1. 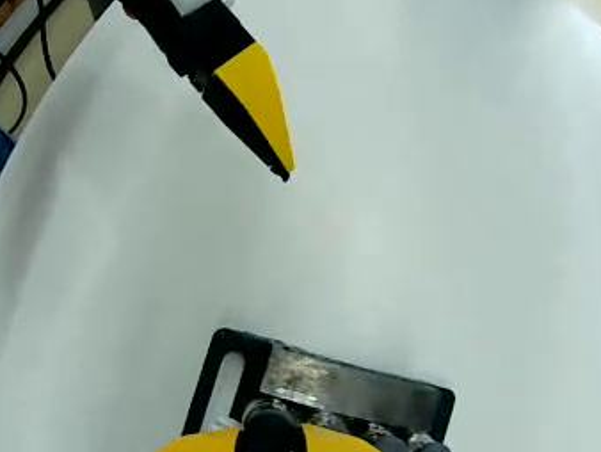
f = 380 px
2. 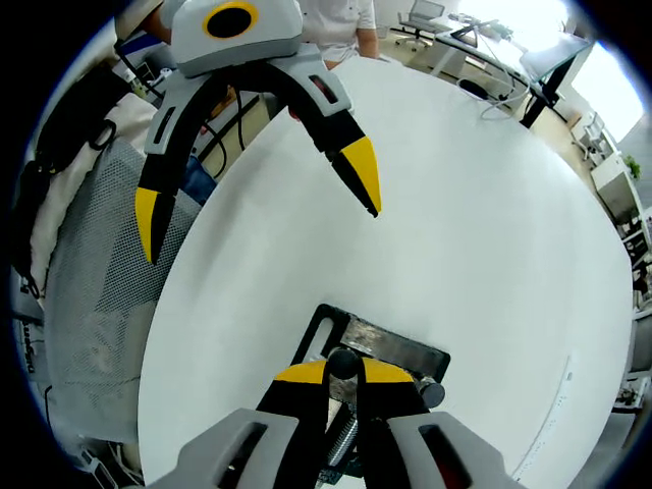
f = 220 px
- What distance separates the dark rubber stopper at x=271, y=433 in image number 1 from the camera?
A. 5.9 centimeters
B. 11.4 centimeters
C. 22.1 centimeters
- B
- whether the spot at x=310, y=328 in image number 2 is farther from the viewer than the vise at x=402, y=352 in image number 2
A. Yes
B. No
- A
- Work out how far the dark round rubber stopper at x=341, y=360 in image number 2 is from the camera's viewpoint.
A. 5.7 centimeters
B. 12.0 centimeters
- B
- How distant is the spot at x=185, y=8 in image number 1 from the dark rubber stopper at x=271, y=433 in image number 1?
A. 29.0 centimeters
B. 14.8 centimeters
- B
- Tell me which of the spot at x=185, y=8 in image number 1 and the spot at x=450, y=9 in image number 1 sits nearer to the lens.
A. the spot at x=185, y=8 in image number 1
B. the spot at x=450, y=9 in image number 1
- A
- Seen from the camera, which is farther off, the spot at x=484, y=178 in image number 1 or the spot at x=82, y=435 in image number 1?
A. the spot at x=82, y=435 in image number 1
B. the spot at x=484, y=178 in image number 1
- B
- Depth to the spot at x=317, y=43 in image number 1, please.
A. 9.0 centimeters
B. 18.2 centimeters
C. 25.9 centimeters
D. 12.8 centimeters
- C
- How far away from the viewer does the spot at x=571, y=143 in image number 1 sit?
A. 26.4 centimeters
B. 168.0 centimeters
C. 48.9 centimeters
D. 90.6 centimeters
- A
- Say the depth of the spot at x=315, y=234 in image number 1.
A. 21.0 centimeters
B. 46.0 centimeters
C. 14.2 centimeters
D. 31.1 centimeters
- A
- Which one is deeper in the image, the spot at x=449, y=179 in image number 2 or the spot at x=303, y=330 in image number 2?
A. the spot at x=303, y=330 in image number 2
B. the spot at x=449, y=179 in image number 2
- B
